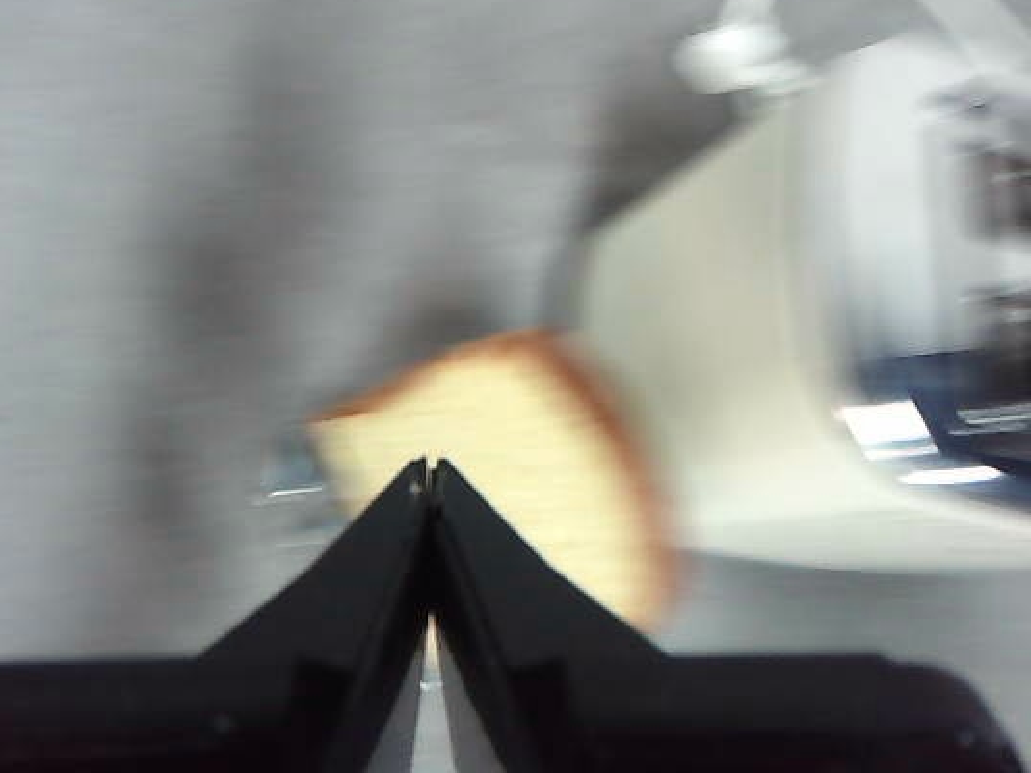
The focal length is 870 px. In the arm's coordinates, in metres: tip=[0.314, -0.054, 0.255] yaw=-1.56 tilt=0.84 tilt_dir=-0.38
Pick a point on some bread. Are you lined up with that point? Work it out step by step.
Bread: at (515, 455)
Spot straight below the gripper: (186, 606)
Error right in the image: about 0.073 m
Error up in the image: about 0.035 m
Image right, in the arm's axes = (cos(yaw), sin(yaw)) = (cos(-1.56), sin(-1.56)) = (0.011, -1.000)
Image up, in the arm's axes = (-sin(yaw), cos(yaw)) = (1.000, 0.011)
Move = error right * image right + error up * image up = 0.073 * (0.011, -1.000) + 0.035 * (1.000, 0.011) = (0.036, -0.073) m
Goal = tip + move = (0.314, -0.054) + (0.036, -0.073) = (0.350, -0.127) m
Length of the move = sqrt(0.036^2 + (-0.073)^2) = 0.081 m
Lined up (within 0.02 m)? 0.081 >= 0.02, so no
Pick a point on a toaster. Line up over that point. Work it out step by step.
Toaster: at (762, 371)
Spot straight below the gripper: (186, 606)
Error right in the image: about 0.131 m
Error up in the image: about 0.056 m
Image right, in the arm's axes = (cos(yaw), sin(yaw)) = (cos(-1.56), sin(-1.56)) = (0.011, -1.000)
Image up, in the arm's axes = (-sin(yaw), cos(yaw)) = (1.000, 0.011)
Move = error right * image right + error up * image up = 0.131 * (0.011, -1.000) + 0.056 * (1.000, 0.011) = (0.057, -0.130) m
Goal = tip + move = (0.314, -0.054) + (0.057, -0.130) = (0.371, -0.184) m
Length of the move = sqrt(0.057^2 + (-0.130)^2) = 0.142 m
Lined up before moving (within 0.02 m)? 0.142 >= 0.02, so no
